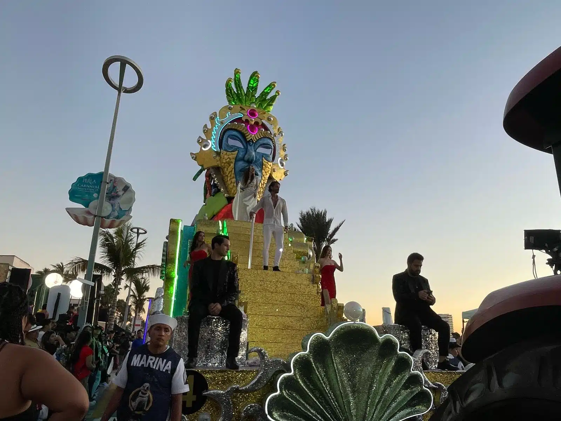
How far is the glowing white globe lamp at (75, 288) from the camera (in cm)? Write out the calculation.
Endpoints: (75, 279), (75, 299)
Physical size ~ 36.1 cm
Apparent size = 299 - 279 = 20 px
Focal length ~ 400 px
Distance = focal length * physical size / apparent size = 400 * 36.1 / 20 = 722.0 cm
